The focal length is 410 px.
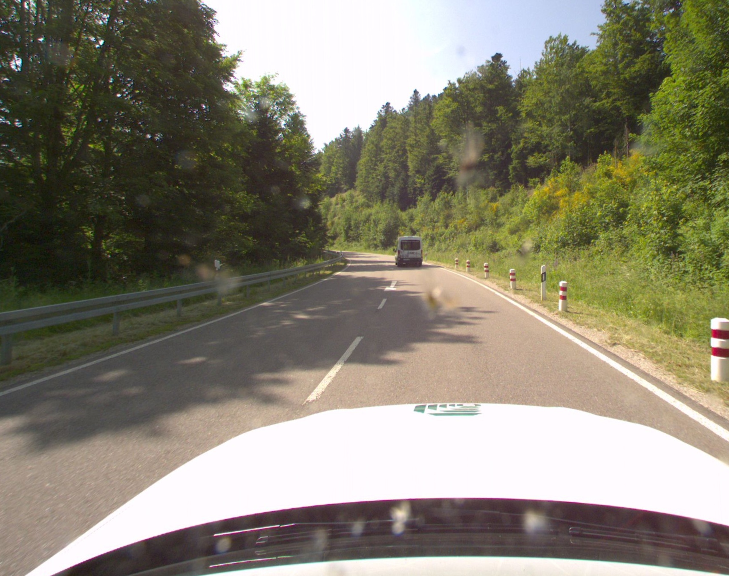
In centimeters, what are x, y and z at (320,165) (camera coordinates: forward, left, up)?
(5204, 517, 1505)

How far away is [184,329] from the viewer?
9.38 meters

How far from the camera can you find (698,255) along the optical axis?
8616 mm

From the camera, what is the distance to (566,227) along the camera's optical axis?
19569mm

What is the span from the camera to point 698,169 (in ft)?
47.0

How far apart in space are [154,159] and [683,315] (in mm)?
22259

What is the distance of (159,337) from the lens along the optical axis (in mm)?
8804

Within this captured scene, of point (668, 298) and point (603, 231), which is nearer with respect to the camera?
point (668, 298)

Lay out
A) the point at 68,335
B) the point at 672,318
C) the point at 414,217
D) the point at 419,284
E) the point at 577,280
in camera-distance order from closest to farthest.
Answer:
the point at 672,318, the point at 68,335, the point at 577,280, the point at 419,284, the point at 414,217

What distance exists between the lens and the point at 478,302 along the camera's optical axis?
11170mm

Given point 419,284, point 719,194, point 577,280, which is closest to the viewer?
point 719,194

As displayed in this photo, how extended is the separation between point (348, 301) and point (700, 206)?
15.8 metres

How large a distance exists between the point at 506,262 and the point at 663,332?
17.2 meters

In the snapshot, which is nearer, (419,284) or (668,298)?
(668,298)

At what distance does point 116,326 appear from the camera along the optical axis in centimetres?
1037

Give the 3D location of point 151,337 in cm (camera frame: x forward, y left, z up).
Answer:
(875, 385, -86)

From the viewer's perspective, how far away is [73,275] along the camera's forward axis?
19.4 metres

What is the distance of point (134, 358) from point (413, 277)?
53.7 ft

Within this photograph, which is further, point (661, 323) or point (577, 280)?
point (577, 280)

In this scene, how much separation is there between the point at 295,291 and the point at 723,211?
1510 cm

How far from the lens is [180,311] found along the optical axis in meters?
12.1

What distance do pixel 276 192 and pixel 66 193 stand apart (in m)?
19.2

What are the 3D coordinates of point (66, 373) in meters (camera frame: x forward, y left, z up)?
(6.37, 3.77, -1.05)
